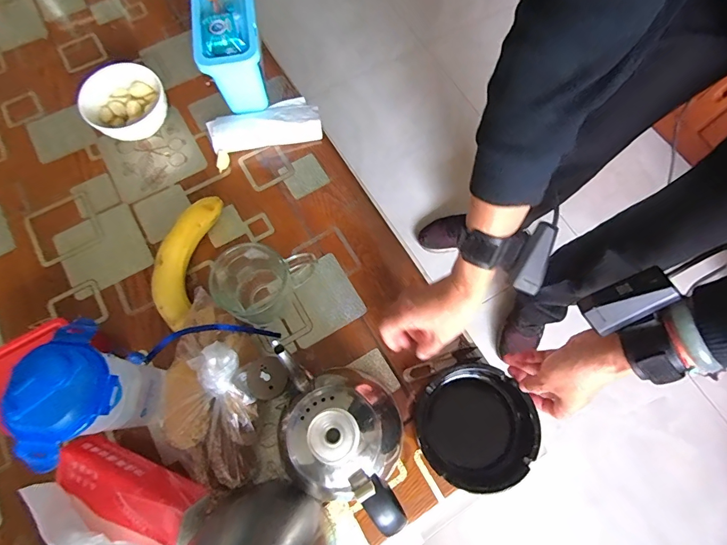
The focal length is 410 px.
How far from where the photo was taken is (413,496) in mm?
476

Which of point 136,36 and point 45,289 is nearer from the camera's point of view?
point 45,289

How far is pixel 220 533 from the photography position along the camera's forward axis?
0.35 m

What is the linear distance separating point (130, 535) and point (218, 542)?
12.3 centimetres

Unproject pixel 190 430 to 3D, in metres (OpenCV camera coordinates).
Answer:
(-0.183, 0.167, 0.431)

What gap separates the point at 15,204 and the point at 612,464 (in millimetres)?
1245

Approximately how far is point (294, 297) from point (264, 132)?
25.8 centimetres

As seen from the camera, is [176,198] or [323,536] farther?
[176,198]

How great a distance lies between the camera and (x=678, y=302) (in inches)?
13.05

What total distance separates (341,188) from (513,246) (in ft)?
0.94

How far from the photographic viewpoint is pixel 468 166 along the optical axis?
118.3 centimetres

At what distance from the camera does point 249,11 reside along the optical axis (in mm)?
554

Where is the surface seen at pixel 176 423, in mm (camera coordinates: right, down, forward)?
(-201, 162, 438)

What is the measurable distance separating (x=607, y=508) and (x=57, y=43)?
1.41 metres

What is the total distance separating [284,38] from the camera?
49.67 inches

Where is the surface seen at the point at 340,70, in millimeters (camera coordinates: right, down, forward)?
(-72, -635, 1283)

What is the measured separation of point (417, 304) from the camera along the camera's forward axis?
0.45 metres

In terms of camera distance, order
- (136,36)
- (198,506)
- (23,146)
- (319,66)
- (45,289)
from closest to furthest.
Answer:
(198,506), (45,289), (23,146), (136,36), (319,66)

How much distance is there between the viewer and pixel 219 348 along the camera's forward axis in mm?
435

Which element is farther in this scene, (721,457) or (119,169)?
(721,457)

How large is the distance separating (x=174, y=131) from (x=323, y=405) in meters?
0.50

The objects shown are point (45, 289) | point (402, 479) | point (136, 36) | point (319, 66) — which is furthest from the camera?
point (319, 66)

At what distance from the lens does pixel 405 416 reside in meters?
0.50
